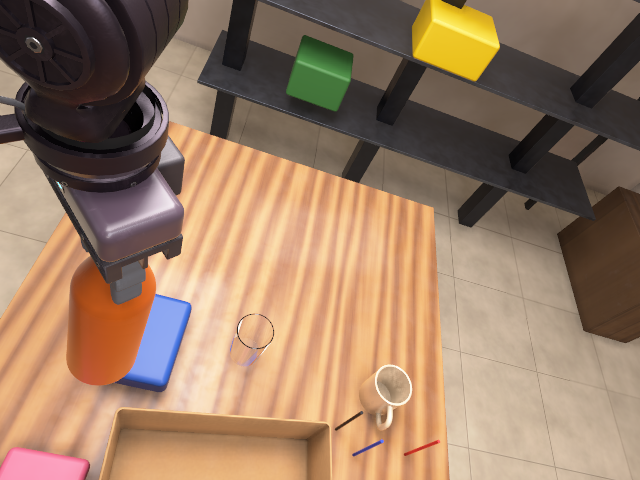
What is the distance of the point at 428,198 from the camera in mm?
2501

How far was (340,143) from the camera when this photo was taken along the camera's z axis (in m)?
2.52

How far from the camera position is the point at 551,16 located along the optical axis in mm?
2249

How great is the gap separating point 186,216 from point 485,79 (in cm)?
124.4

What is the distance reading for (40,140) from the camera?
20.3cm

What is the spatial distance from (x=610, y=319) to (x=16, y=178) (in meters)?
2.74

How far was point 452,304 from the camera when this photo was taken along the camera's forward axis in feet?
6.96

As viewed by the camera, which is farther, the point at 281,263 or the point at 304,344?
the point at 281,263

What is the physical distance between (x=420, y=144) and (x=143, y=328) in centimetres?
177.0

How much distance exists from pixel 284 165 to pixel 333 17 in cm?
66.6

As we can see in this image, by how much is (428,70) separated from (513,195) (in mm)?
936

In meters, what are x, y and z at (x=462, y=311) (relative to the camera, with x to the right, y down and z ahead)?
(0.677, 0.340, 2.118)

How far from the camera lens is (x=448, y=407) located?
181.0 centimetres

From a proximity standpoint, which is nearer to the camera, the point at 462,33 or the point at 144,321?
the point at 144,321

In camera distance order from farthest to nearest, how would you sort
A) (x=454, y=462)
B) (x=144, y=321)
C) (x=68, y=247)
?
(x=454, y=462)
(x=68, y=247)
(x=144, y=321)

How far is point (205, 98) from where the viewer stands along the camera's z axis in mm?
2371

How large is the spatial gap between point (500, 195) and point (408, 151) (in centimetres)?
64.4

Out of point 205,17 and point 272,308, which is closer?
point 272,308

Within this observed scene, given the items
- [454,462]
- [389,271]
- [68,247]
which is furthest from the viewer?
[454,462]

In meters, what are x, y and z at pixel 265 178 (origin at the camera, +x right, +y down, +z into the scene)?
(-0.146, -0.165, 1.193)

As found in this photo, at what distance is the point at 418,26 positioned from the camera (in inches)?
63.04

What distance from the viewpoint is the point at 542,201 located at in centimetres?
205.6

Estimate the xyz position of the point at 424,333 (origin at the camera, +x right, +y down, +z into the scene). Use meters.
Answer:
(0.253, 0.226, 1.077)
